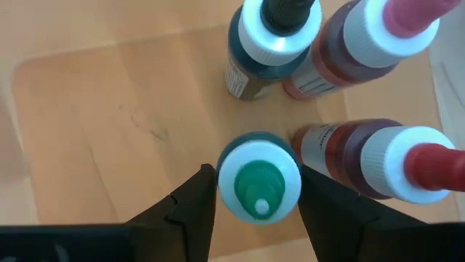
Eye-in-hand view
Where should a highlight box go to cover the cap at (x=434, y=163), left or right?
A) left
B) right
B)

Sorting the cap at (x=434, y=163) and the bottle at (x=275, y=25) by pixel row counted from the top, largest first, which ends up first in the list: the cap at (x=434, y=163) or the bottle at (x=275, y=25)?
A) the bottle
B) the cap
B)

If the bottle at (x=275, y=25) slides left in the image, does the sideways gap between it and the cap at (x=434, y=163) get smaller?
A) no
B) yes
A)

